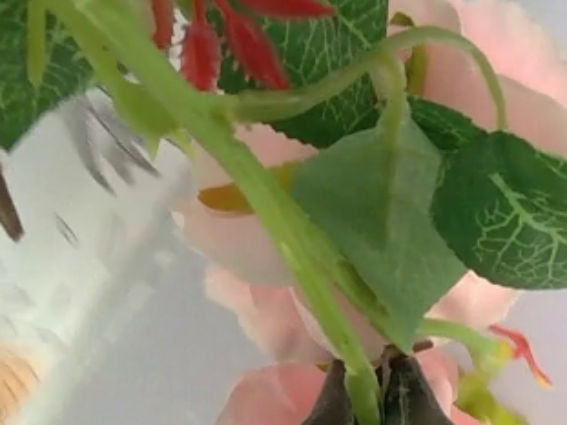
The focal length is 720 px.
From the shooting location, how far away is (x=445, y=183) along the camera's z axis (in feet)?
0.354

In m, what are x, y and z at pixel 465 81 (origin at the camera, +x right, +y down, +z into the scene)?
(0.031, -0.022, 0.120)

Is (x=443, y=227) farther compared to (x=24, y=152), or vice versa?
(x=24, y=152)

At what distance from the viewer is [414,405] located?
108mm

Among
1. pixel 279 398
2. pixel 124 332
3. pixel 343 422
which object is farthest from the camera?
pixel 124 332

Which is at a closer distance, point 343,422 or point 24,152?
point 343,422

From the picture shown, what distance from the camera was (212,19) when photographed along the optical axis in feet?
0.374

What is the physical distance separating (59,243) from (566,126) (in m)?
0.118

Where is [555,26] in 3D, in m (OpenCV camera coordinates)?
(0.088, -0.060, 0.227)

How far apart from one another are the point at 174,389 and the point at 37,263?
2.61 inches

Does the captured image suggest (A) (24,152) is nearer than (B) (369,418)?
No

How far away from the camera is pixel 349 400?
0.112 meters

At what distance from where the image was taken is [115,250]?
7.44 inches

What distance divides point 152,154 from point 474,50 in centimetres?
9.3

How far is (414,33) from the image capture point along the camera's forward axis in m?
0.118

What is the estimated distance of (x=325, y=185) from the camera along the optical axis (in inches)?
4.41

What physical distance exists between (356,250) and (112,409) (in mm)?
124

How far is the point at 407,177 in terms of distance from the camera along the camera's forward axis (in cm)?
11.1

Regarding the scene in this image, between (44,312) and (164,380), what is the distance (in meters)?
0.049

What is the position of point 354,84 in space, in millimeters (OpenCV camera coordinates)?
(12, -20, 118)

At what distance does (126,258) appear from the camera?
19.3 centimetres

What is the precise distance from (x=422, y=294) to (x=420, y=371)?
2.0 centimetres

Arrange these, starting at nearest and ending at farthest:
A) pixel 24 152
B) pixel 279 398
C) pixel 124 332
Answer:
pixel 279 398
pixel 24 152
pixel 124 332
